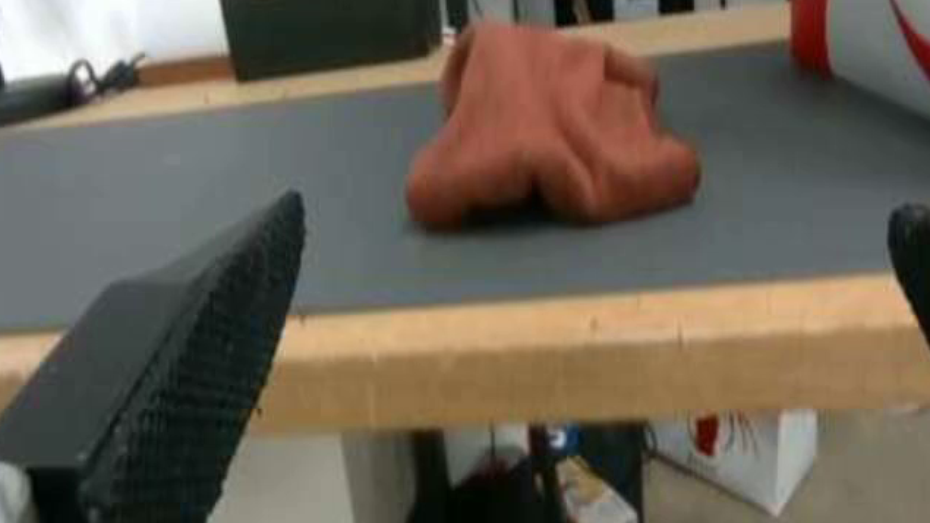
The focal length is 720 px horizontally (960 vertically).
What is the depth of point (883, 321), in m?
0.218
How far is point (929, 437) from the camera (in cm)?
145.9
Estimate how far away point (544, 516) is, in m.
1.299
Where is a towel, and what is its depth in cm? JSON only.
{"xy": [547, 129], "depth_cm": 30.9}
